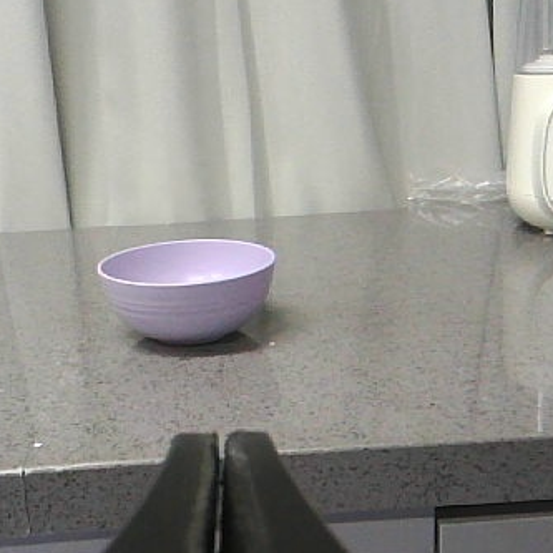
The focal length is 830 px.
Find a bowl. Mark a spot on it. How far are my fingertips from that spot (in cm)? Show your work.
Where the fingertips would meet: pixel (224, 494), depth ≈ 12.0 cm
Bowl: pixel (188, 289), depth ≈ 55.5 cm
Forward = object depth − fingertip depth = 55.5 − 12.0 = 43.5 cm
Right of the fingertips ≈ -2.4 cm
Down from the fingertips ≈ -2.8 cm
Distance = √(forward² + right² + down²) = √(43.5² + (-2.4)² + (-2.8)²) = 43.7 cm
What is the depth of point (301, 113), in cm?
104.1
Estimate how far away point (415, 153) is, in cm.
107.3
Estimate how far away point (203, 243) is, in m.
0.674
